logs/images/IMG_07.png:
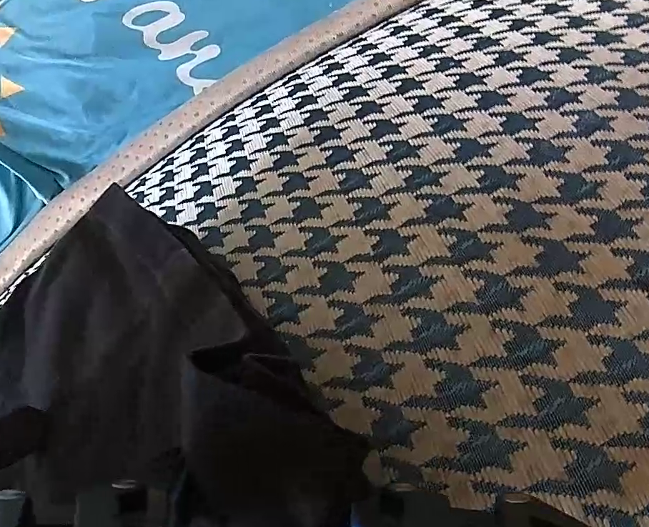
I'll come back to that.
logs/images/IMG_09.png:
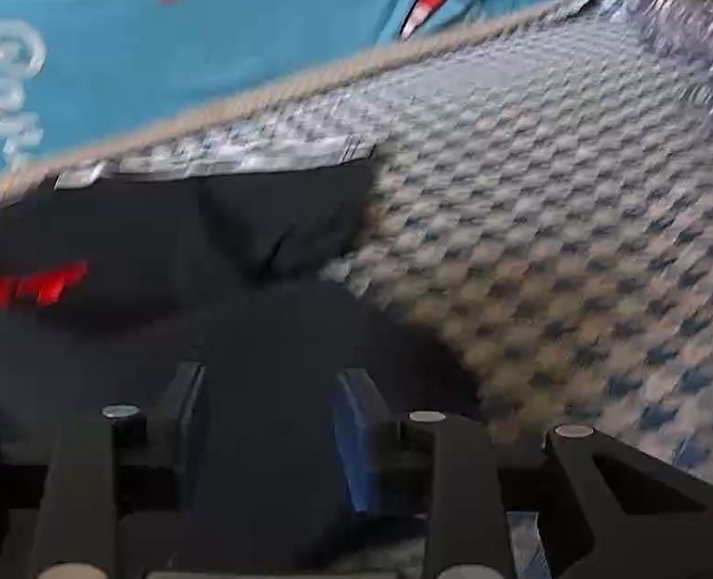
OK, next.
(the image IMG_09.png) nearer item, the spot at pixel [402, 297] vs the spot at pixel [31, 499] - The spot at pixel [31, 499].
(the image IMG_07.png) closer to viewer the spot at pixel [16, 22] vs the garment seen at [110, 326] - The garment seen at [110, 326].
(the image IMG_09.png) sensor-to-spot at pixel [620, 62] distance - 56.3 centimetres.
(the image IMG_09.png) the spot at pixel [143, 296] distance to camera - 36.6 centimetres.
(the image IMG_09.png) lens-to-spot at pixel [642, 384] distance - 26.8 centimetres.
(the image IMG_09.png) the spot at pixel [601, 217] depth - 37.3 centimetres.
